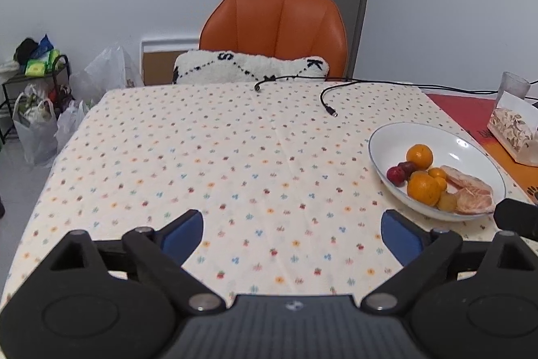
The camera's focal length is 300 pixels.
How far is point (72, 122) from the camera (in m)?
1.210
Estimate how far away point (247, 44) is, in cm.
95.9
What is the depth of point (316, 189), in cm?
36.0
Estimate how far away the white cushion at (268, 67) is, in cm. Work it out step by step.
Actual size: about 47.3 cm
Edges: (174, 67), (329, 67)
Apparent size = 329 - 174 = 155 px
Distance from the camera = focal length * actual size / apparent size = 300 * 47.3 / 155 = 91.5 cm
